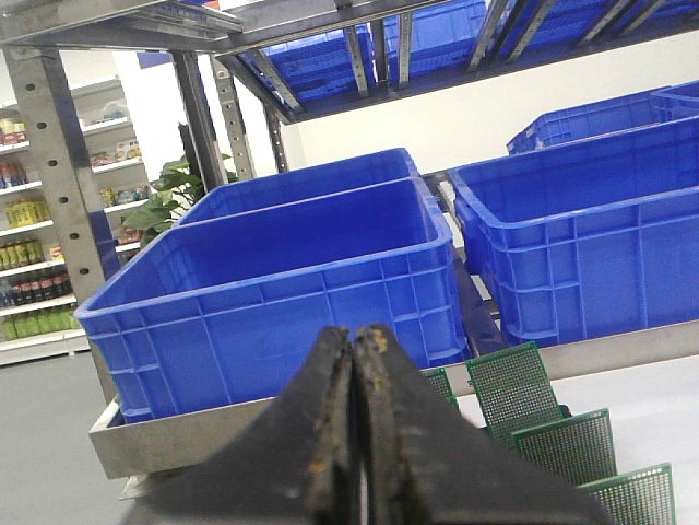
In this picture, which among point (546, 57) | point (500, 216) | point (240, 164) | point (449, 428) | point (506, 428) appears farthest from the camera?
point (546, 57)

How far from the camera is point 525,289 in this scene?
1.902 ft

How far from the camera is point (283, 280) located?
57.4 cm

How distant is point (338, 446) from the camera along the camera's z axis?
7.6 centimetres

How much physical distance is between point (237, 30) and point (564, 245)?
1047 millimetres

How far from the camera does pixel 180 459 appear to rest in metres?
0.639

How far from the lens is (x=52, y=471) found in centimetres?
224.3

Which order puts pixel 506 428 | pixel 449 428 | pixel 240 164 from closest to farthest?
pixel 449 428 < pixel 506 428 < pixel 240 164

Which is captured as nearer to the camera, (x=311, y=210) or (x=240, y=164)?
(x=311, y=210)

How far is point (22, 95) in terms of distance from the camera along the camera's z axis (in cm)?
70.4

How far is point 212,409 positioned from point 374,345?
1.842ft

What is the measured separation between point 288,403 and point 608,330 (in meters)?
0.593

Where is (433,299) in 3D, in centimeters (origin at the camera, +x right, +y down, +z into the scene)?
(9.0, 6.6, 58.2)

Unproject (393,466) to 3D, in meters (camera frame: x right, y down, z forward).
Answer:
(0.006, 0.031, 0.073)

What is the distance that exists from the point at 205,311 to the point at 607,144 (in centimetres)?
64.7

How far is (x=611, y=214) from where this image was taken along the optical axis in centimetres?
54.8

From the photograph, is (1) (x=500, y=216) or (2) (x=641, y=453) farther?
(1) (x=500, y=216)

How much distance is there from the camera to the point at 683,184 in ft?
2.768

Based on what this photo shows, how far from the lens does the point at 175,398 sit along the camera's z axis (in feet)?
2.048

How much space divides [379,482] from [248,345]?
54.0 centimetres

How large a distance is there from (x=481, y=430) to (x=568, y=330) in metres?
0.570

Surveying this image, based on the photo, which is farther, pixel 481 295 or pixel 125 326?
pixel 481 295

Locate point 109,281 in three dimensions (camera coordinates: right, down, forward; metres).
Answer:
(-0.309, 0.056, 0.692)
